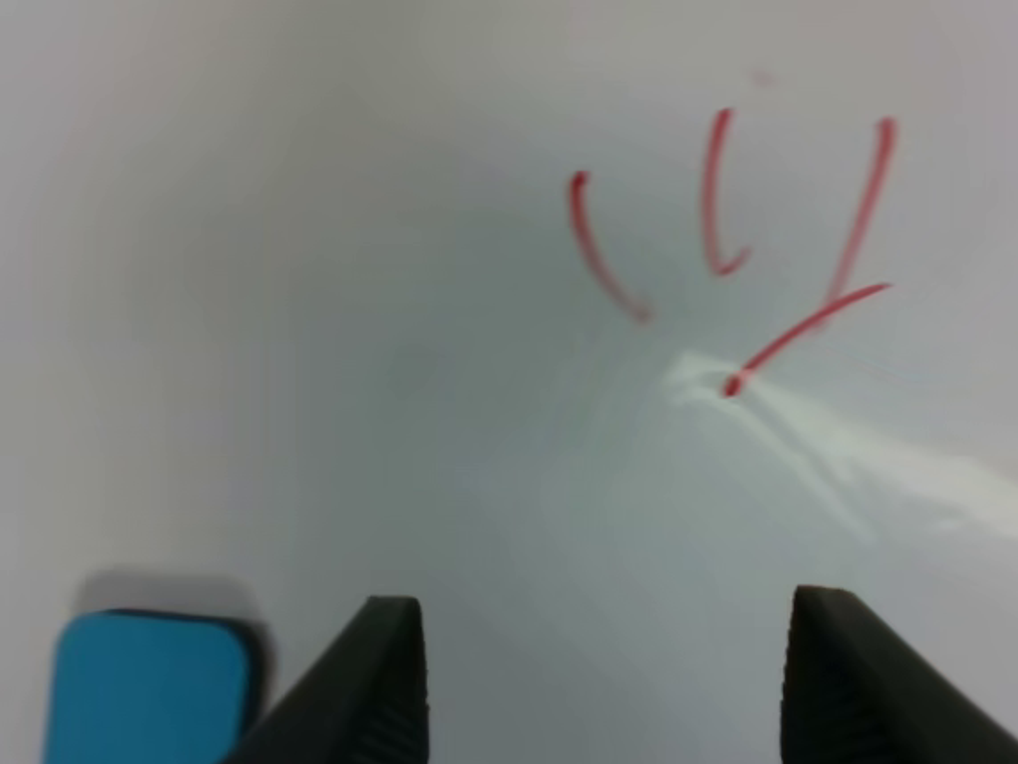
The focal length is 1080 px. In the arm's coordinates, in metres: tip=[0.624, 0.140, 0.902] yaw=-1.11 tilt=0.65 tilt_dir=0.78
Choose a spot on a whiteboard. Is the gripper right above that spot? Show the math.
Whiteboard: at (323, 365)
Going straight down, the gripper lands at: (697, 681)
Error right in the picture ≈ -0.093 m
Error up in the picture ≈ 0.078 m
Picture right, in the arm's axes = (cos(yaw), sin(yaw)) = (cos(-1.11), sin(-1.11)) = (0.445, -0.896)
Picture up, in the arm's axes = (-sin(yaw), cos(yaw)) = (0.896, 0.445)
Move = error right · picture right + error up · picture up = -0.093 · (0.445, -0.896) + 0.078 · (0.896, 0.445) = (0.029, 0.118) m
Target = tip + move = (0.624, 0.140) + (0.029, 0.118) = (0.653, 0.258) m
Length of the move = √(0.029² + 0.118²) = 0.122 m
Lined up (within 0.02 m)? 0.122 ≥ 0.02, so no
